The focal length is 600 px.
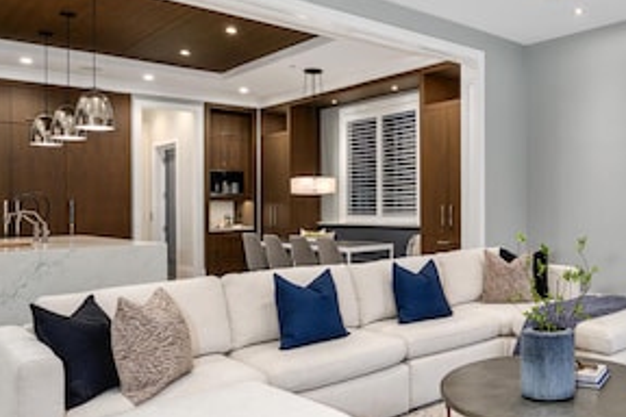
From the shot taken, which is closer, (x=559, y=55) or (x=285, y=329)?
(x=285, y=329)

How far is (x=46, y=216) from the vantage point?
28.7ft

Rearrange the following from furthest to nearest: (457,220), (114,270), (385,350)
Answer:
1. (457,220)
2. (114,270)
3. (385,350)

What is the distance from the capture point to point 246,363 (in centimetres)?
328

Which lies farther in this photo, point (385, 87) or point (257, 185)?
point (257, 185)

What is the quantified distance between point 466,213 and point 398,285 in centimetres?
256

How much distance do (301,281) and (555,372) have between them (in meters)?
1.77

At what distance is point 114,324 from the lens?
298 centimetres

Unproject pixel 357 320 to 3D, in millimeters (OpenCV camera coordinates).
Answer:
(322, 735, 4012)

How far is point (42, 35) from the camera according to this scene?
7328 millimetres

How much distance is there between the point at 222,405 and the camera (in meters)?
2.51

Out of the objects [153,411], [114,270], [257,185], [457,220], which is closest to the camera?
[153,411]

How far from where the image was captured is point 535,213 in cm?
657

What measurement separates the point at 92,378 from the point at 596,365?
231cm

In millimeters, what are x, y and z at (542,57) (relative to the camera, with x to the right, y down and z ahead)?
(2628, -1737, 6490)

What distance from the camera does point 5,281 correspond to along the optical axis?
504cm

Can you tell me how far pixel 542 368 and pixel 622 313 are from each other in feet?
5.82

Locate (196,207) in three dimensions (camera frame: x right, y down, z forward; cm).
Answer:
(-167, -2, 1001)

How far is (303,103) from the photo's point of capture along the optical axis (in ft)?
30.9

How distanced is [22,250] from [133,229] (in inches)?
156

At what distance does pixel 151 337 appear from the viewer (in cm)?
300

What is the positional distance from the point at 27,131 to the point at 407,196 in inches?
192
